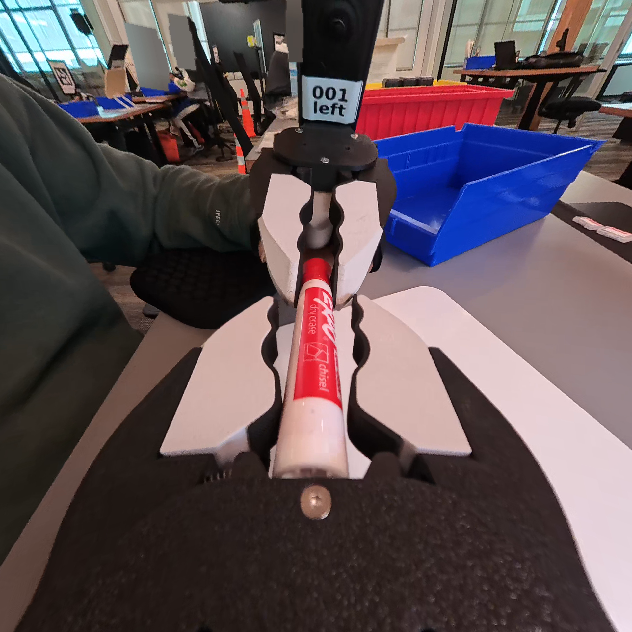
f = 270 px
What's the straight distance from point (448, 367) over to point (539, 184), in millimeters? 393 mm
how far away is point (448, 128) from the camera in this shot
[millimeters] 467 mm
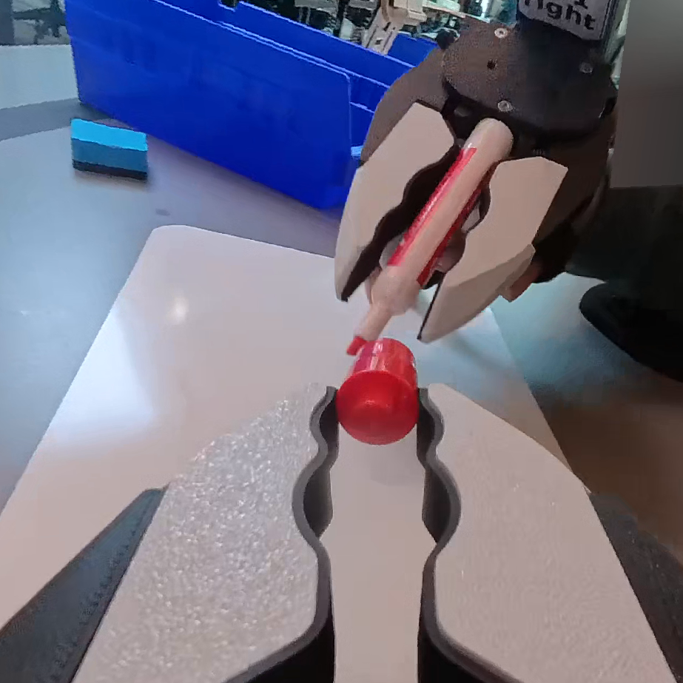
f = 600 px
What's the straight distance from point (460, 60) over to point (651, 506), in millimeters? 223 mm
how far away is point (473, 100) from the camera in this shot
[millimeters] 266 mm
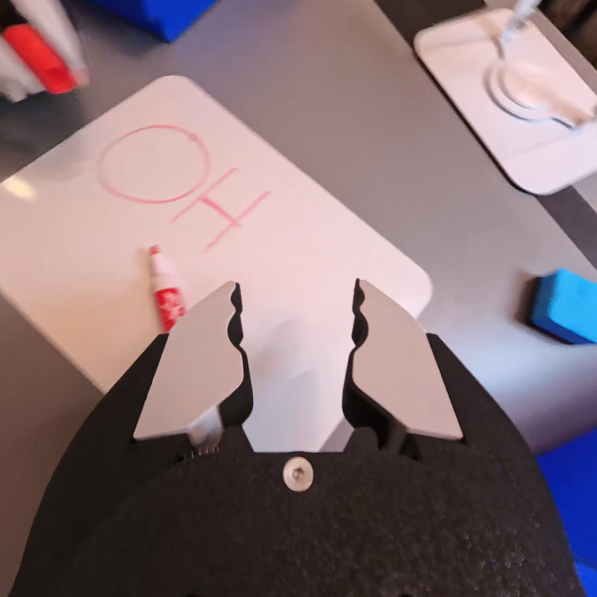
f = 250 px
What's the straight distance from point (197, 382) over to point (493, 40), in millimeters? 465 mm
how far away is point (493, 40) from the camera in this shot
[millimeters] 290 mm
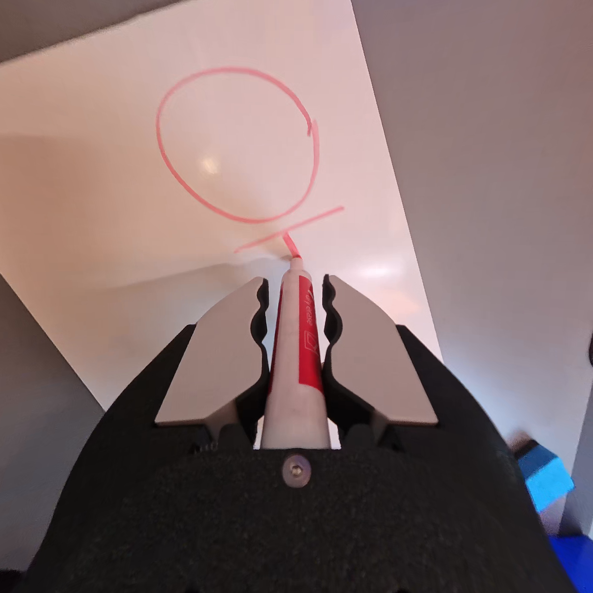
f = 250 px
What's the straight distance from point (349, 52) over to point (171, 104), in millimeters? 103 mm
how far away is point (208, 74) from the camera in this shot
[millimeters] 132 mm
